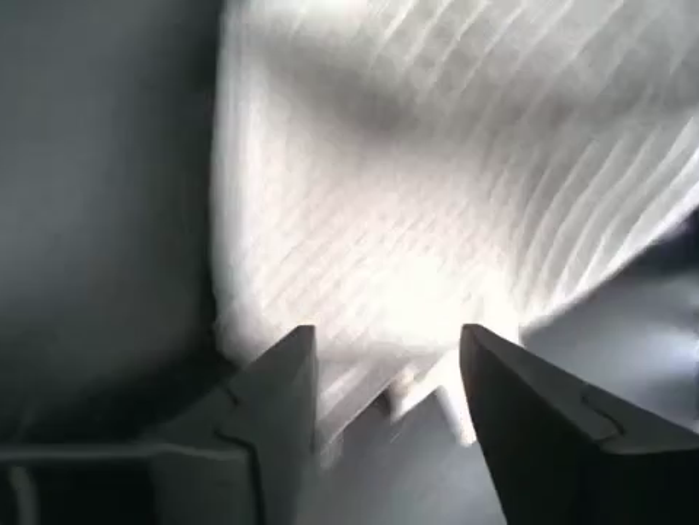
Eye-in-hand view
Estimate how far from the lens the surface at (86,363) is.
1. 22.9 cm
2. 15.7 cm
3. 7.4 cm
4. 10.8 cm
4. 10.8 cm

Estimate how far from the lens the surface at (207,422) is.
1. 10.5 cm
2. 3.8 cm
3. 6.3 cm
3. 6.3 cm

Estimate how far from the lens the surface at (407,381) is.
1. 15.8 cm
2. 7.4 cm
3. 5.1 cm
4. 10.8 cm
1. 15.8 cm

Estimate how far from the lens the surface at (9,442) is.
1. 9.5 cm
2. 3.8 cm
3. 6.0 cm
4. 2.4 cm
1. 9.5 cm

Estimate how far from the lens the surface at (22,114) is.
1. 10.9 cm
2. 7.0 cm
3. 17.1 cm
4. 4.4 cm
1. 10.9 cm

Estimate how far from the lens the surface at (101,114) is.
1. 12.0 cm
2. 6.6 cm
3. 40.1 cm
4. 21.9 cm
1. 12.0 cm

